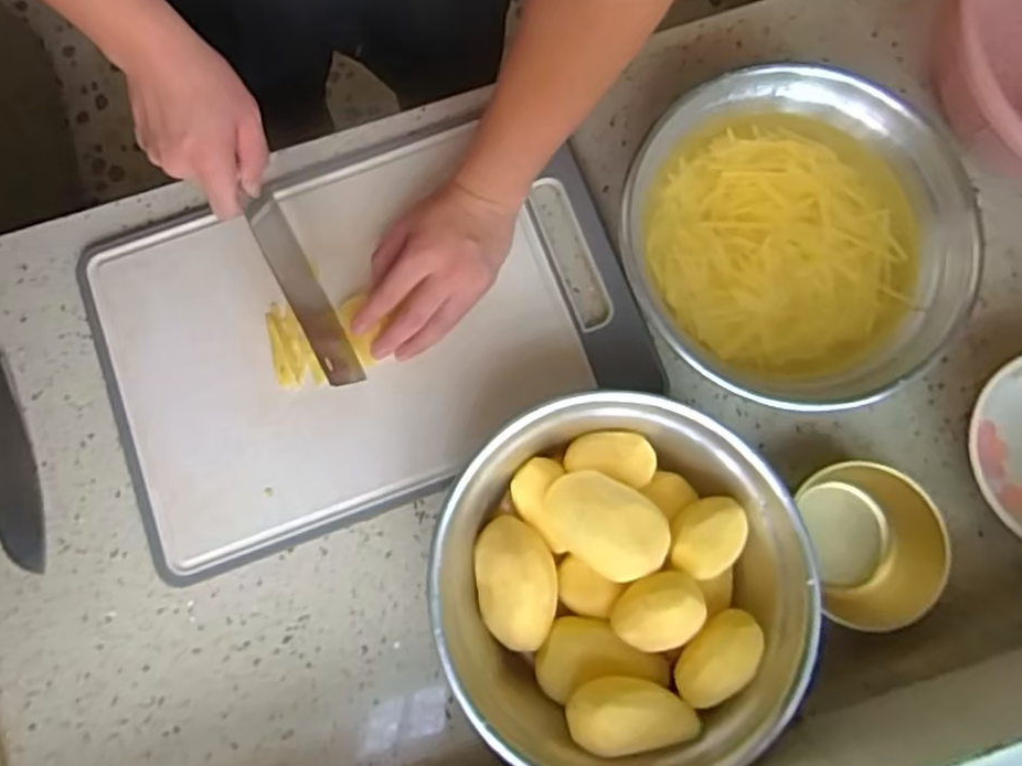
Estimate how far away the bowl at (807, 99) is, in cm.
57.2
